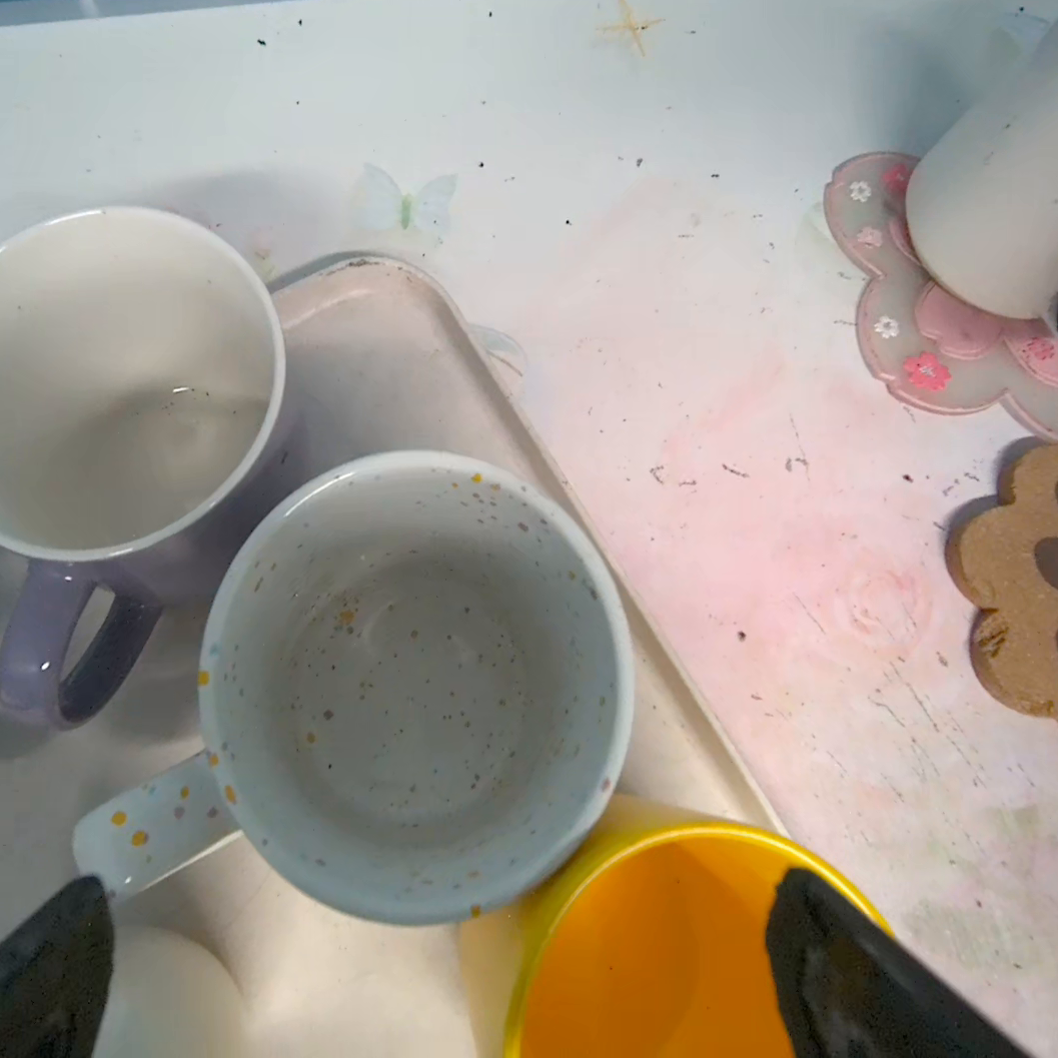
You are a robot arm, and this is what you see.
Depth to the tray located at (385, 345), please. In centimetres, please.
Looks like 26.5 cm.
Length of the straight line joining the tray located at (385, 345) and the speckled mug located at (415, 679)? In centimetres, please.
That's roughly 12.0 cm.
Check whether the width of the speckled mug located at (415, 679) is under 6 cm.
No
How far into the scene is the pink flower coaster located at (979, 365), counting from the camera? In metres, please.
The camera is 0.279 m from the pink flower coaster located at (979, 365).
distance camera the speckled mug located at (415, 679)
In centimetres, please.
Approximately 22.7 cm.
